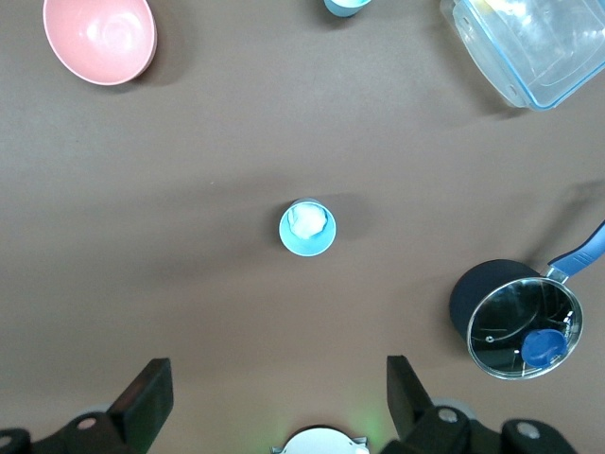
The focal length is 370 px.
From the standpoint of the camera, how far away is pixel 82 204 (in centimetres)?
57.1

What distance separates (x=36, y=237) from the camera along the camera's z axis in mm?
586

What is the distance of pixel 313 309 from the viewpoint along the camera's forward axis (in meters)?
0.62

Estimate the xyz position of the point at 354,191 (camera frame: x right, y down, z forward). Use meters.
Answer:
(0.077, -0.057, 0.565)

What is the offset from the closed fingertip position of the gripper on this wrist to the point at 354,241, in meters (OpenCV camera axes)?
(0.091, -0.039, 0.424)

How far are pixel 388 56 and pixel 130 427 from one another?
1.734 ft

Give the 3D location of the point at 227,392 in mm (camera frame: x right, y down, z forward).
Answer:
(-143, 301, 670)

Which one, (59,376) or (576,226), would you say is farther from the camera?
(59,376)

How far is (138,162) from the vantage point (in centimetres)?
55.3

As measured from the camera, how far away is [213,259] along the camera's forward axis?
0.60 metres

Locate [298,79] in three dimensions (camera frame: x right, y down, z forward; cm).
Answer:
(-0.9, -21.2, 52.0)

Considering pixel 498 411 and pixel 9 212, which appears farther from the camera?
pixel 498 411

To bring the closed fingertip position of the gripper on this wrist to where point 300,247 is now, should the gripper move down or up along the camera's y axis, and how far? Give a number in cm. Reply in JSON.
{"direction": "up", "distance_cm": 3.2}

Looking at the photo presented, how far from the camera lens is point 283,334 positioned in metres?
0.64

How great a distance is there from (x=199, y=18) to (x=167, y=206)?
0.27 metres

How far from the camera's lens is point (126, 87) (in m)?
0.52

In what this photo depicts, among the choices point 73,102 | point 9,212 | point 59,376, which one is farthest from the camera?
point 59,376

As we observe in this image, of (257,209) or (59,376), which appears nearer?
(257,209)

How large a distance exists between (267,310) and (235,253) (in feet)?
0.38

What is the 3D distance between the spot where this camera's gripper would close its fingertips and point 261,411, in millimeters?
596

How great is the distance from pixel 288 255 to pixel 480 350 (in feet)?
1.09

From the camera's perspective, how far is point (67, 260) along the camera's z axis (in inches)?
23.50

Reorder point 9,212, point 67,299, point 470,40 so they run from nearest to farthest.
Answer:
point 470,40 < point 9,212 < point 67,299

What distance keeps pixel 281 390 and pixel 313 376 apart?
0.07 metres

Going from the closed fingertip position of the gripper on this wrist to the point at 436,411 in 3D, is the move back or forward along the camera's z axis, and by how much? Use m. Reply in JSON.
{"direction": "back", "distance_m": 0.057}

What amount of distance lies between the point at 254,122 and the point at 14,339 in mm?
570

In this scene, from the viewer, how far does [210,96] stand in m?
0.53
